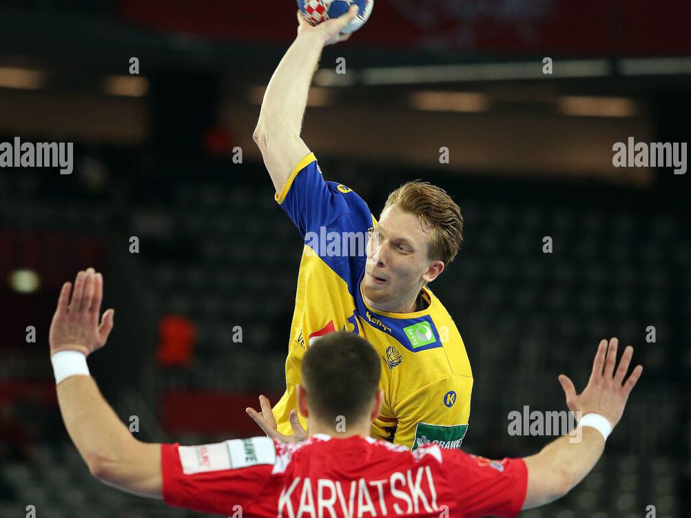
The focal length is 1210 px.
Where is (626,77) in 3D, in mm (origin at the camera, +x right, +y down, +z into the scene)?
(5600, -3616, 24232)

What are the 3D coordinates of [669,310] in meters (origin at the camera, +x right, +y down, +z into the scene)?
(6.14, 0.97, 23.01)

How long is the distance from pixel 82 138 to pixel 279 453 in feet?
75.5

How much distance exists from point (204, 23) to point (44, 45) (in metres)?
3.38

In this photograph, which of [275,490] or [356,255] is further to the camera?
[356,255]

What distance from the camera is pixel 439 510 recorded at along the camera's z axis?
15.9 ft

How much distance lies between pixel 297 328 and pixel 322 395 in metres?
2.26

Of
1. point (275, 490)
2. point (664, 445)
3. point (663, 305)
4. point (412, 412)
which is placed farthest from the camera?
point (663, 305)

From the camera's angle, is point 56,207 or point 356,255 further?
point 56,207

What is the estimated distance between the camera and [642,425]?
1909 centimetres

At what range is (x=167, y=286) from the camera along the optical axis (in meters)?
21.9

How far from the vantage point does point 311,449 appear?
15.7 ft

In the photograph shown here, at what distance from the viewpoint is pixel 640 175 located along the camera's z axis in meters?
26.7

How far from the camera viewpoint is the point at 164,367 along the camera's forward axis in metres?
19.4

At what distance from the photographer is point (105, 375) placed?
20.6 m

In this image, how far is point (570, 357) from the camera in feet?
69.9

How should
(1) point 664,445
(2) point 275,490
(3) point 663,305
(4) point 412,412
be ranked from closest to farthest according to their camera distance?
(2) point 275,490
(4) point 412,412
(1) point 664,445
(3) point 663,305

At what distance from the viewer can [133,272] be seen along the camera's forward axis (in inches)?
837

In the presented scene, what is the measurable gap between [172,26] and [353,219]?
16021 millimetres

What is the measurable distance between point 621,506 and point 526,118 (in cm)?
1216

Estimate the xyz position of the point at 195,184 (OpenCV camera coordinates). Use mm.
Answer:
(-2987, -1486, 24126)

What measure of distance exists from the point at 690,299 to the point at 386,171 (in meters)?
6.51

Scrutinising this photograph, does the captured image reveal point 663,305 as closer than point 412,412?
No
